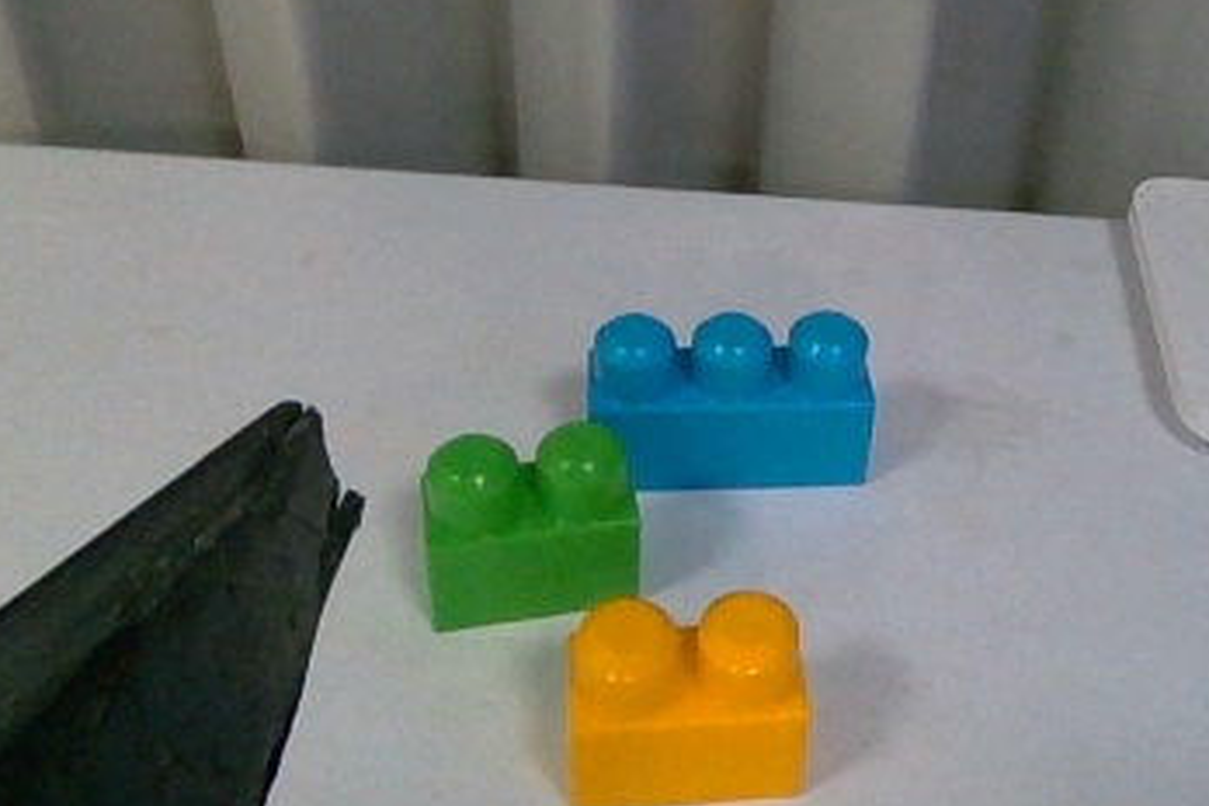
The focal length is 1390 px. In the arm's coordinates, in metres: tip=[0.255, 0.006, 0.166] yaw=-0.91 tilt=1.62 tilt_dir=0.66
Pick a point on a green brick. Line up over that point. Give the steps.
Green brick: at (529, 540)
Going straight down, the gripper lands: below the picture
Offset right in the picture ≈ -0.073 m
Offset up in the picture ≈ 0.240 m
Picture right, in the arm's axes = (cos(yaw), sin(yaw)) = (cos(-0.91), sin(-0.91)) = (0.614, -0.790)
Picture up, in the arm's axes = (-sin(yaw), cos(yaw)) = (0.790, 0.614)
Move = offset right × picture right + offset up × picture up = -0.073 × (0.614, -0.790) + 0.240 × (0.790, 0.614) = (0.145, 0.205) m
Goal = tip + move = (0.255, 0.006) + (0.145, 0.205) = (0.400, 0.211) m
Distance to move = √(0.145² + 0.205²) = 0.251 m
Lined up to begin with (within 0.02 m)? 0.251 ≥ 0.02, so no
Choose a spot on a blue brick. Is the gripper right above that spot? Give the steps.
Blue brick: at (731, 411)
Going straight down, the gripper lands: below the picture
Offset right in the picture ≈ -0.014 m
Offset up in the picture ≈ 0.302 m
Picture right, in the arm's axes = (cos(yaw), sin(yaw)) = (cos(-0.91), sin(-0.91)) = (0.614, -0.790)
Picture up, in the arm's axes = (-sin(yaw), cos(yaw)) = (0.790, 0.614)
Move = offset right × picture right + offset up × picture up = -0.014 × (0.614, -0.790) + 0.302 × (0.790, 0.614) = (0.230, 0.196) m
Goal = tip + move = (0.255, 0.006) + (0.230, 0.196) = (0.485, 0.202) m
Distance to move = √(0.230² + 0.196²) = 0.302 m
Lined up (within 0.02 m)? 0.302 ≥ 0.02, so no
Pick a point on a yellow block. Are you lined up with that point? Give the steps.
Yellow block: at (682, 713)
Going straight down, the gripper lands: below the picture
Offset right in the picture ≈ -0.024 m
Offset up in the picture ≈ 0.181 m
Picture right, in the arm's axes = (cos(yaw), sin(yaw)) = (cos(-0.91), sin(-0.91)) = (0.614, -0.790)
Picture up, in the arm's axes = (-sin(yaw), cos(yaw)) = (0.790, 0.614)
Move = offset right × picture right + offset up × picture up = -0.024 × (0.614, -0.790) + 0.181 × (0.790, 0.614) = (0.128, 0.130) m
Goal = tip + move = (0.255, 0.006) + (0.128, 0.130) = (0.383, 0.136) m
Distance to move = √(0.128² + 0.130²) = 0.182 m
Lined up (within 0.02 m)? 0.182 ≥ 0.02, so no
